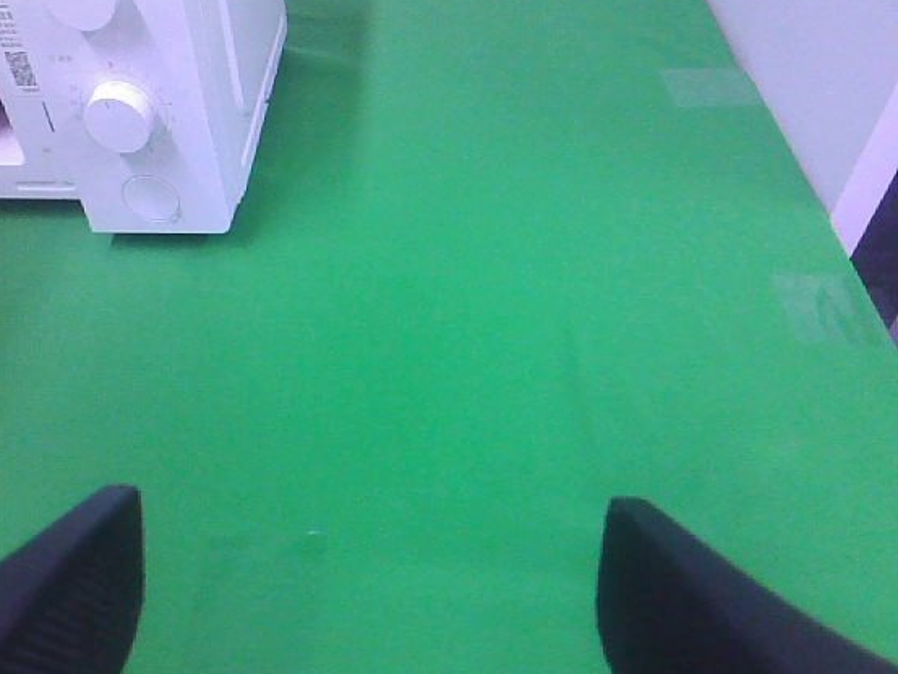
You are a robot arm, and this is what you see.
Determine whether the microwave at 185,107 is positioned to the right of the gripper in the frame.
A. No
B. Yes
-> A
What is the depth gap between the gripper fingertips and the microwave at 185,107, along the approach direction only?
A. 21.9 inches
B. 14.5 inches
-> B
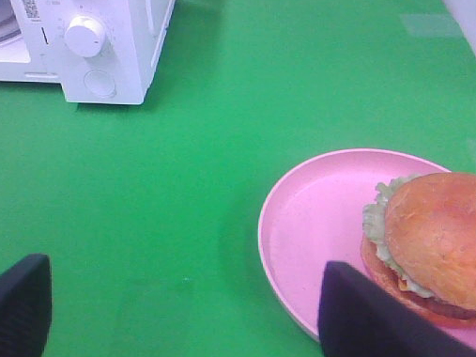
Determine whether the pink plate at 311,224 is positioned to the right of the gripper in the frame.
A. No
B. Yes
-> B
What is the depth gap between the gripper fingertips and the burger at 438,241, along the approach direction only?
A. 4.2 inches
B. 6.6 inches
-> B
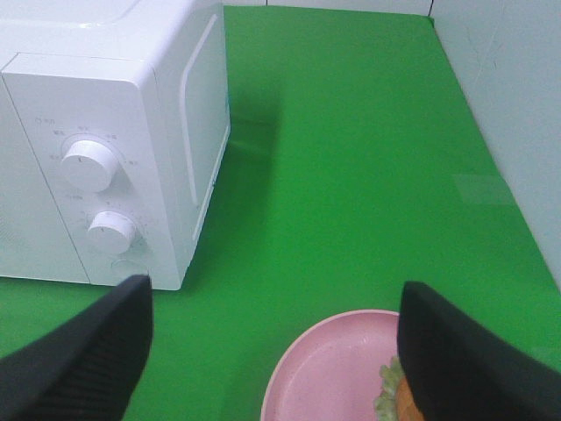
Determine whether the pink plate at 324,373 is positioned to the right of the gripper in the frame.
A. Yes
B. No
-> A
What is the depth gap between the gripper fingertips and the burger at 396,396, along the approach direction only?
A. 3.4 inches
B. 1.2 inches
C. 5.6 inches
D. 2.1 inches
-> C
